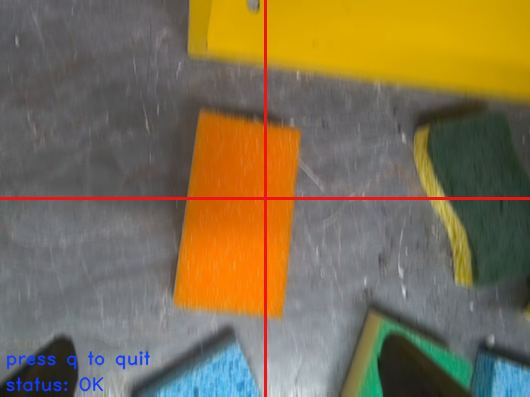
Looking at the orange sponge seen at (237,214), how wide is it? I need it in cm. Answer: Approx. 6.8 centimeters
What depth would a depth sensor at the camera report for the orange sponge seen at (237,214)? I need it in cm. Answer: Approx. 20.4 centimeters
